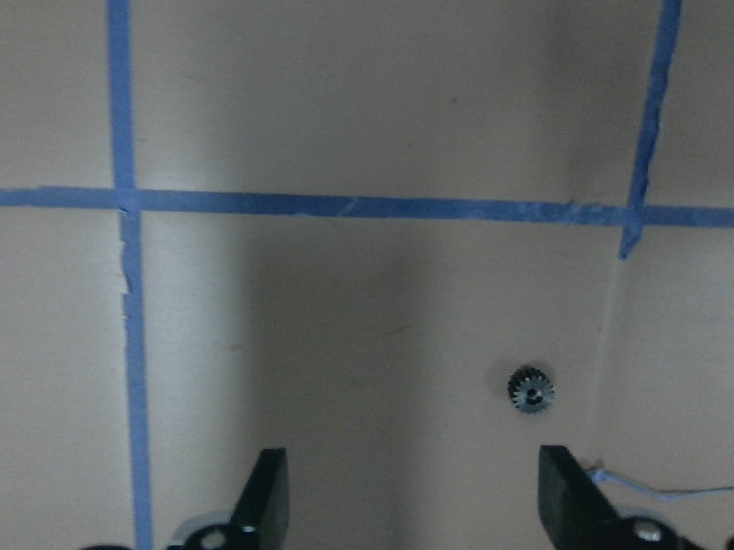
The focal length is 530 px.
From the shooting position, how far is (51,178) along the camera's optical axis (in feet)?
0.748

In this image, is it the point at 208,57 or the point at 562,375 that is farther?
the point at 562,375

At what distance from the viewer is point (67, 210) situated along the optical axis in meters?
0.231

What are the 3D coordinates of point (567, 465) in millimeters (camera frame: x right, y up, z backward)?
(50, -49, -136)

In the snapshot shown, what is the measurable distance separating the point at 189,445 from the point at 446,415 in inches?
4.97

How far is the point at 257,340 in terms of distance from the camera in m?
0.248

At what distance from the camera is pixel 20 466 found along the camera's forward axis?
260 millimetres

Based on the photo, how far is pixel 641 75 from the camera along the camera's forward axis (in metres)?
0.223

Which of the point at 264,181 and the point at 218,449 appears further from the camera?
the point at 218,449

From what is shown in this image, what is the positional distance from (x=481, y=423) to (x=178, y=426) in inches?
5.79

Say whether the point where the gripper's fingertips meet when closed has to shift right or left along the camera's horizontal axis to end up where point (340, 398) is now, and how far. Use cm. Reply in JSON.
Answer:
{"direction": "left", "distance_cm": 2.7}

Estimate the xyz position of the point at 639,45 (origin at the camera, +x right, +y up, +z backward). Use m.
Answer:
(0.111, 0.096, -0.220)

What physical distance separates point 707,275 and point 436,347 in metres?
0.129

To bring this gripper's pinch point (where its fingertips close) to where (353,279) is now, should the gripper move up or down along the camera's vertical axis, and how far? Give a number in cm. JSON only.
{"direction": "up", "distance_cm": 5.6}

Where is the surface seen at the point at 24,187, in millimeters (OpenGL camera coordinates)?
(-150, 38, -229)

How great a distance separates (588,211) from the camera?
236 millimetres

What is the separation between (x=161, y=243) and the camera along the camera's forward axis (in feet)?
0.776

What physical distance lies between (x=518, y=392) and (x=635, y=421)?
6.1 centimetres

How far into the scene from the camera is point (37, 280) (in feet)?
0.782

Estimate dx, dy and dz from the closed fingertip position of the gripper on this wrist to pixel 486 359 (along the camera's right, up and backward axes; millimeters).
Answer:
(43, 18, -91)

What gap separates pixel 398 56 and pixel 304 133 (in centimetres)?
5.0

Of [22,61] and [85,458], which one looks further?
[85,458]

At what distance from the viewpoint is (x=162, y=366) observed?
0.250 meters

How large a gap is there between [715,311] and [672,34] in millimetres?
125

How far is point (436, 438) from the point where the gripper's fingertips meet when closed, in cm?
10.5
